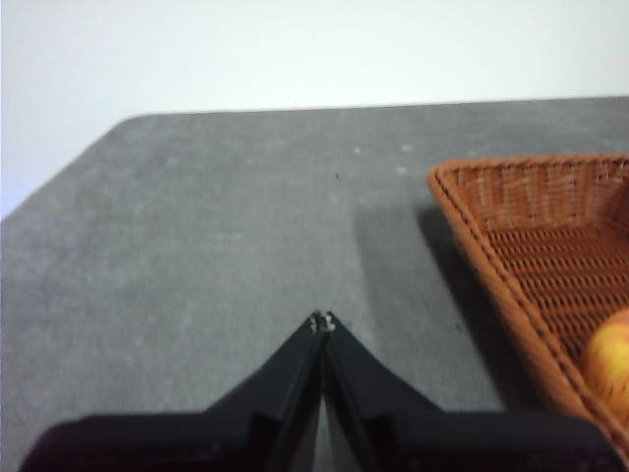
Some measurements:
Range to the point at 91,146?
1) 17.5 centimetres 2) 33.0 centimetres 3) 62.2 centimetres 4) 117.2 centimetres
3
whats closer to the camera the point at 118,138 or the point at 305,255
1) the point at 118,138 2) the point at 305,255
2
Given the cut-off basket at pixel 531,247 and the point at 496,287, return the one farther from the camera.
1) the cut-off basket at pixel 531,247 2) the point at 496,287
1
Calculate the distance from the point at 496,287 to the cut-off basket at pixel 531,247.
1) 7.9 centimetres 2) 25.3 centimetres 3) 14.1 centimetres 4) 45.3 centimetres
3
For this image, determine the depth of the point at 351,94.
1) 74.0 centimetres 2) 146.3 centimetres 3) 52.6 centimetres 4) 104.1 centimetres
1
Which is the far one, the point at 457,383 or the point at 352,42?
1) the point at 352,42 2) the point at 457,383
1
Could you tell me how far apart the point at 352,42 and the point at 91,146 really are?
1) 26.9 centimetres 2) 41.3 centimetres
2
